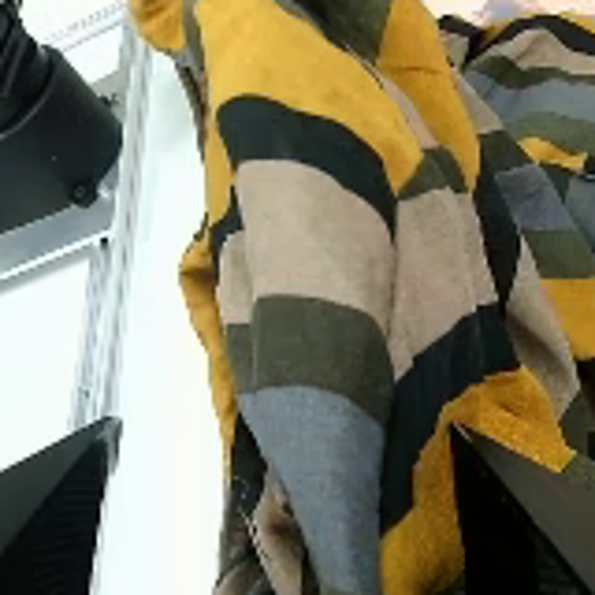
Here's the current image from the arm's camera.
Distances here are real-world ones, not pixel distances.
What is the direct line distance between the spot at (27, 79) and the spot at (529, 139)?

~34.8 cm

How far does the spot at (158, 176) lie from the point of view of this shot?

~62.2 cm

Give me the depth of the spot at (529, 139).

~40.4 cm

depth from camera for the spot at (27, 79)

~58.2 cm

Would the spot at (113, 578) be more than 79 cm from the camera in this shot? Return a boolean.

false

